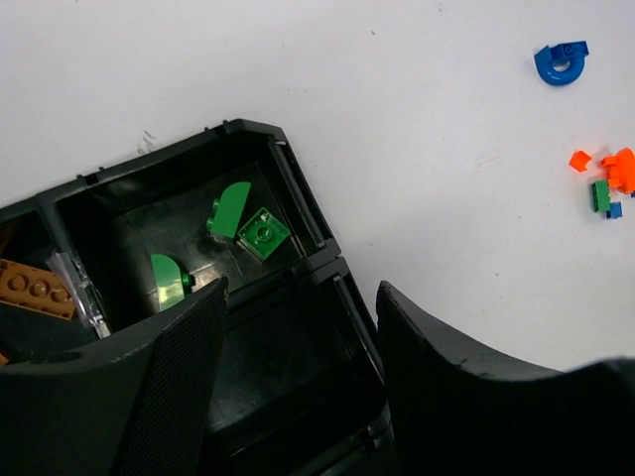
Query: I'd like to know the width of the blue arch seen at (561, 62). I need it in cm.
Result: 4.9 centimetres
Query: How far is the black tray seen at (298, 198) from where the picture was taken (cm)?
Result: 31.3 centimetres
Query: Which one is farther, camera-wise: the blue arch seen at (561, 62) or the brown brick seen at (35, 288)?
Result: The blue arch
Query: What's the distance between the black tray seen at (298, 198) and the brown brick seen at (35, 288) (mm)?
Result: 218 millimetres
